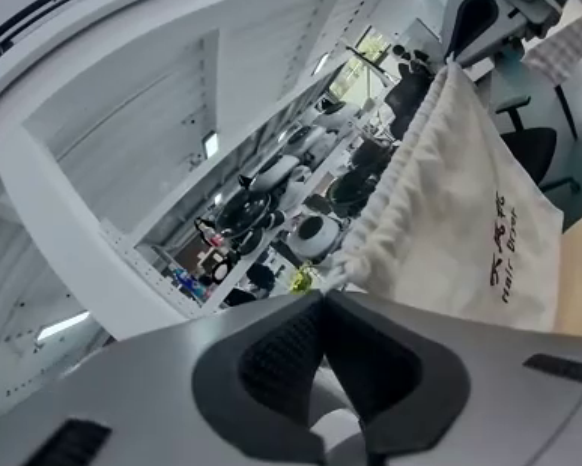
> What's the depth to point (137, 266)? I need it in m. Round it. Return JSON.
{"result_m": 0.89}
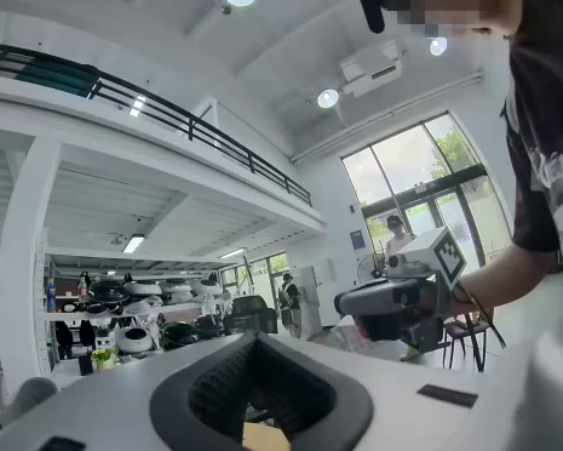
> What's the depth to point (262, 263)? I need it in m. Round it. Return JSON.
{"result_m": 6.11}
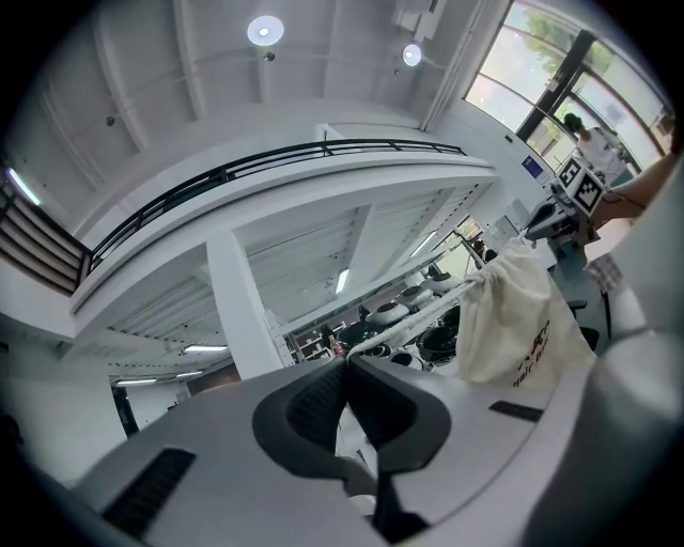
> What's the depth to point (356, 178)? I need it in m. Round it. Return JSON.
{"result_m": 1.40}
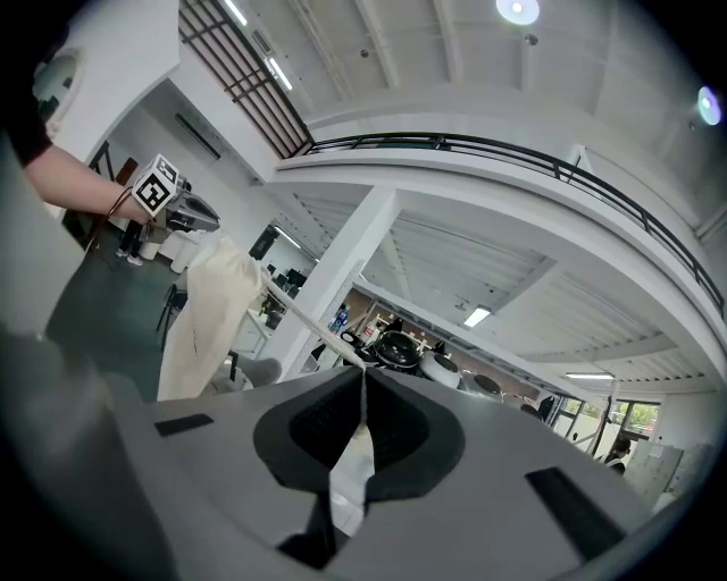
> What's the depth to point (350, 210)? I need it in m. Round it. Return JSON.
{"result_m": 2.52}
